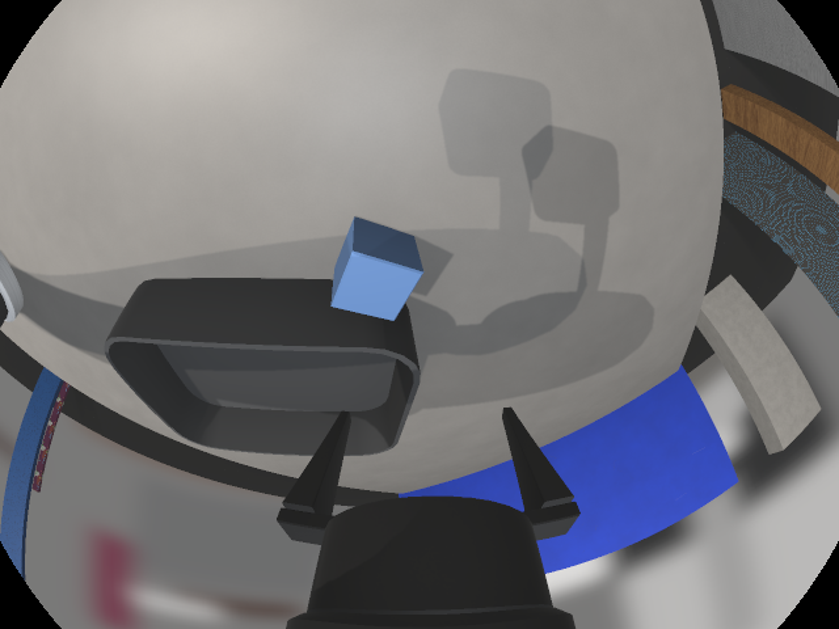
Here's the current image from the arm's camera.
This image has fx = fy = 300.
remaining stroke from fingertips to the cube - 0.3 in
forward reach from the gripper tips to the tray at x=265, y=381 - 2.6 in
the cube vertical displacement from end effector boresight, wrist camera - 2.6 in up
